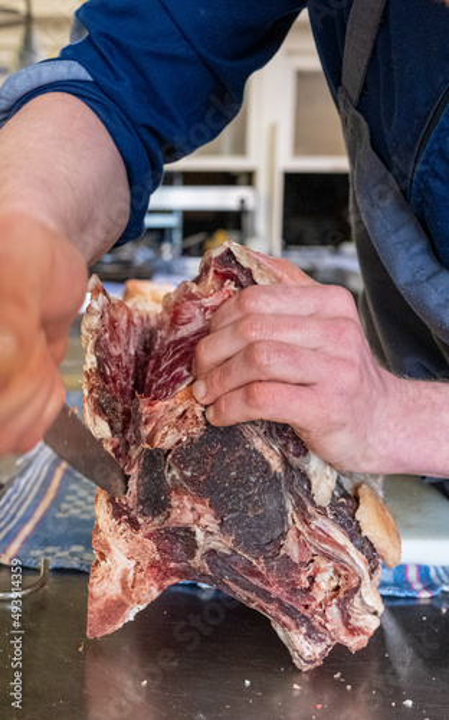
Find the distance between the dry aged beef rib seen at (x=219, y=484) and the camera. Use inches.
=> 25.6in
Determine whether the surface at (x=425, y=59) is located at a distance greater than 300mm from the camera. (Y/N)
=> Y
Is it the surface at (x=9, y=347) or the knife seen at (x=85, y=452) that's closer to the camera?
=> the surface at (x=9, y=347)
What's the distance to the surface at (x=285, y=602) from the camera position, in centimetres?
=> 69.0cm
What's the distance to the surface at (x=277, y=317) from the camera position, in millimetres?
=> 615mm
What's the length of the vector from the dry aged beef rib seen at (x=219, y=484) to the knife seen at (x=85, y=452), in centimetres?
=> 8.3cm
